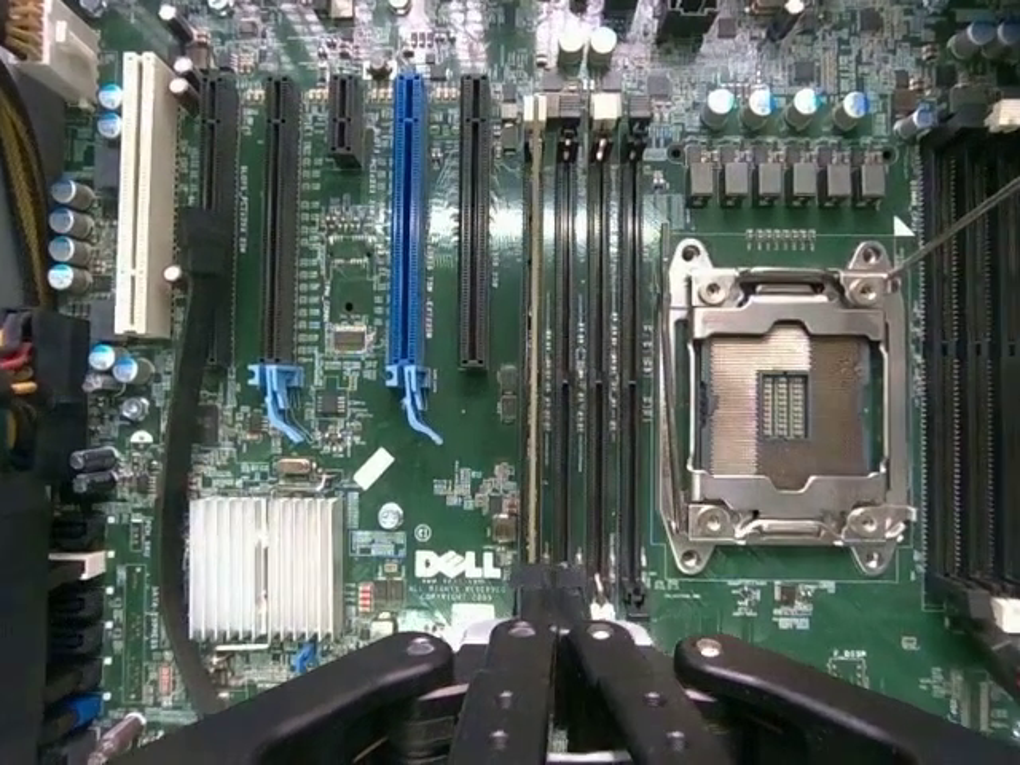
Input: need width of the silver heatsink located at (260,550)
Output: 43 mm
